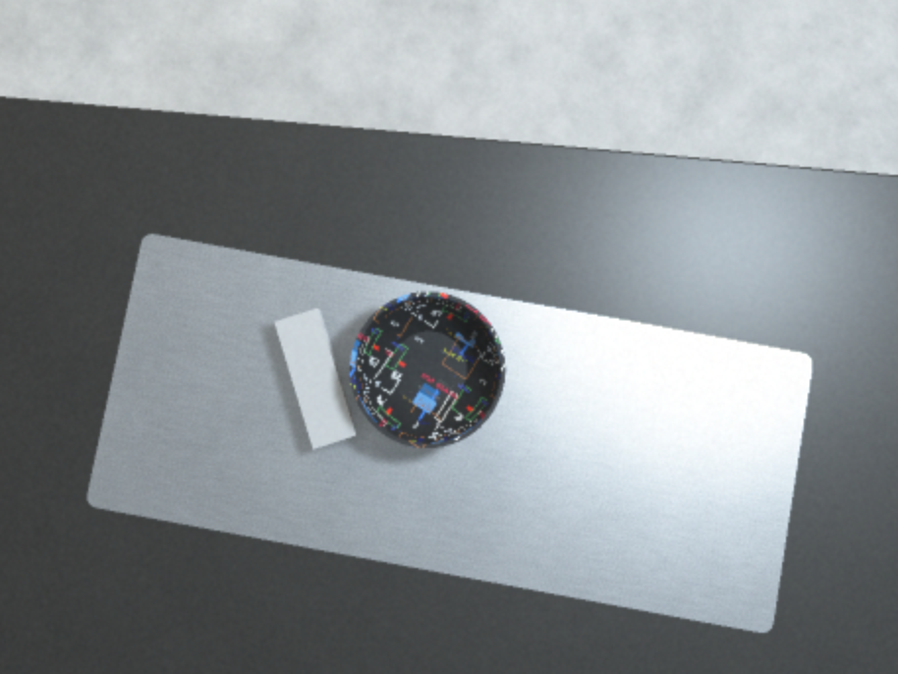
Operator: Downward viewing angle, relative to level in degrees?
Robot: 89 deg
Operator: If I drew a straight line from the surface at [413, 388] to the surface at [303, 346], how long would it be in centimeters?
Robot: 9.0 cm
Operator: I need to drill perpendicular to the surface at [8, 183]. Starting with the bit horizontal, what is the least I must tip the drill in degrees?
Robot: 90 deg
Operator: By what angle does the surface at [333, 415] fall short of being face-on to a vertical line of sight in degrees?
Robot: 0 deg
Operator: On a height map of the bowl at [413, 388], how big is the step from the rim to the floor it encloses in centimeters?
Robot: 4.3 cm
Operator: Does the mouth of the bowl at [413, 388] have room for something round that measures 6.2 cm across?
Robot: yes
